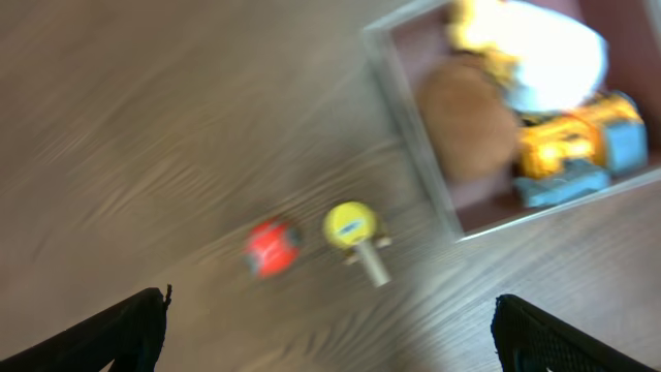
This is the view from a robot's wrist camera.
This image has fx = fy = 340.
I'm about to grab the brown plush at [471, 123]. How wide is it in millimetres? Leave out the unit. 66
what length is the brown plush at [471, 123]
Give it in millimetres. Leave out the unit. 110
